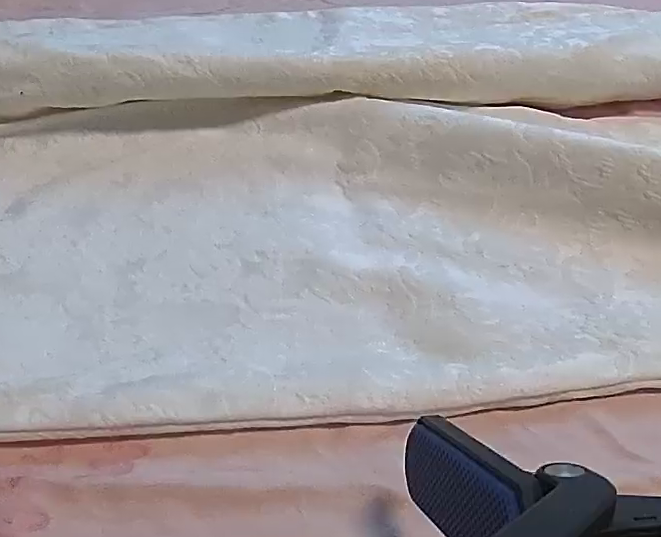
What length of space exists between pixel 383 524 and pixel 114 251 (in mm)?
155

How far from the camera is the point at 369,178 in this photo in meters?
0.32

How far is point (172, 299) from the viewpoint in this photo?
0.27 meters

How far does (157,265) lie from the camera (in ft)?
0.91

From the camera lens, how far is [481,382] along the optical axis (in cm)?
23.1

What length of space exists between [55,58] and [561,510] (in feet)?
1.14

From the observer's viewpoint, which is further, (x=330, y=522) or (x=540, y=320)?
(x=540, y=320)

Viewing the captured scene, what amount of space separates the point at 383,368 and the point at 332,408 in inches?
0.90

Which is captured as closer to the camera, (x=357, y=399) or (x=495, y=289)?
(x=357, y=399)

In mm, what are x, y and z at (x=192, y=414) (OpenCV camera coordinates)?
(-41, 45, 223)

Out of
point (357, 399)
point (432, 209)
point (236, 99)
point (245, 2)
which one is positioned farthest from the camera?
point (245, 2)

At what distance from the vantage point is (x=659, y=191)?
28.2 cm

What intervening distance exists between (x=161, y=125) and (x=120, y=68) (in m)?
0.04

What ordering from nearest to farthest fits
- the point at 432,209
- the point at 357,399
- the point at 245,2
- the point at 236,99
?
1. the point at 357,399
2. the point at 432,209
3. the point at 236,99
4. the point at 245,2

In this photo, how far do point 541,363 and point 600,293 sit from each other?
45 mm

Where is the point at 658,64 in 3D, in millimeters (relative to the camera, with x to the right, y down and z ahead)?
(178, -104, 360)

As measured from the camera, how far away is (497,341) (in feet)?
0.81

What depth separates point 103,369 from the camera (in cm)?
23.7

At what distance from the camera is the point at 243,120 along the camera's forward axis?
0.34 meters

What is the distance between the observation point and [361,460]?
0.692 ft

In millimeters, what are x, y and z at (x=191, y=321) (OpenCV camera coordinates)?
(-48, 18, 256)

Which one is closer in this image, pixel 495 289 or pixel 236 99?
pixel 495 289

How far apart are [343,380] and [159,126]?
17.3 centimetres
